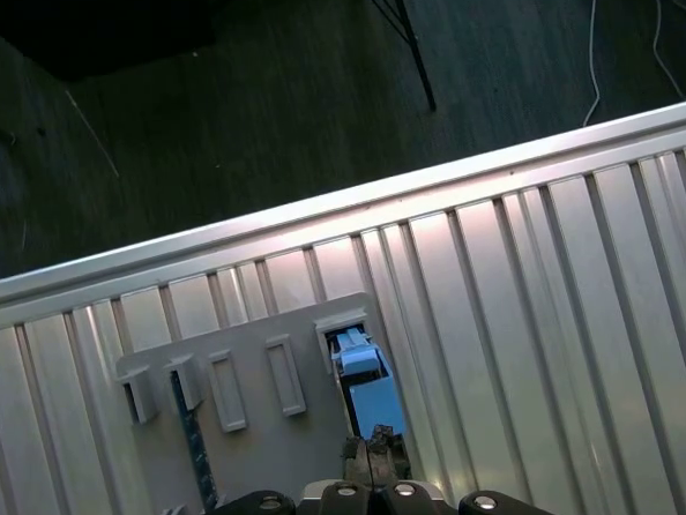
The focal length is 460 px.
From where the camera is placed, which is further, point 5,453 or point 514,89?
point 514,89

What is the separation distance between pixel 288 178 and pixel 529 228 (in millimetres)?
883

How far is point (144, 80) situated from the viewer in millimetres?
1192

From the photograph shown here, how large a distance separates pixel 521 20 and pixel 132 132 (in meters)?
1.087

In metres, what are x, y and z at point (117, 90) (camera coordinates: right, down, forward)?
(-0.593, -0.438, 1.189)

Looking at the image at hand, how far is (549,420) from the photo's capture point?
1.189 feet

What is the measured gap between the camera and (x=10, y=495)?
34.6 cm

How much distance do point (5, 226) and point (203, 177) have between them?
53.2 centimetres

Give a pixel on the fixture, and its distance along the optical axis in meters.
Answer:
(258, 446), 0.346 meters

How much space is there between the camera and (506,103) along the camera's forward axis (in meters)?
1.227

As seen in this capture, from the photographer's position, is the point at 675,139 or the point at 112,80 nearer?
the point at 675,139

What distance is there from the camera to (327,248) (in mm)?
365

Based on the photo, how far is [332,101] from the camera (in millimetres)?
1205

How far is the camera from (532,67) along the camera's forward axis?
1239 mm

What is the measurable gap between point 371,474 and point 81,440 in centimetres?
27.5

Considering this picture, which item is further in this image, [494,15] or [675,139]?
[494,15]

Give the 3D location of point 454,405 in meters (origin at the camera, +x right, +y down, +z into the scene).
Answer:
(0.088, 0.118, 0.361)

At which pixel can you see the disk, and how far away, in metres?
[372, 400], 0.206 metres

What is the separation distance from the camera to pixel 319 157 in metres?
1.192
